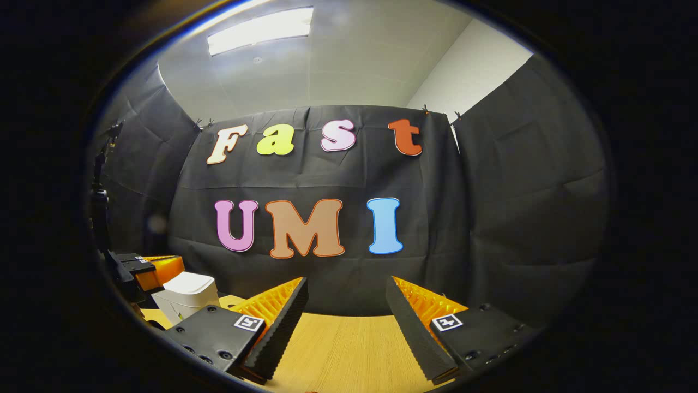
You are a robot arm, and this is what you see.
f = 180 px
point (457, 174) vs point (396, 86) closest = point (457, 174)
sensor-to-point (275, 158) distance (cm) = 87.9
depth to point (330, 328) (cm) = 60.4
more distant: point (327, 343) or point (246, 246) = point (246, 246)
point (326, 301) z-depth (cm) = 77.0
spatial distance point (275, 158) to point (330, 328) (cm) = 97.5
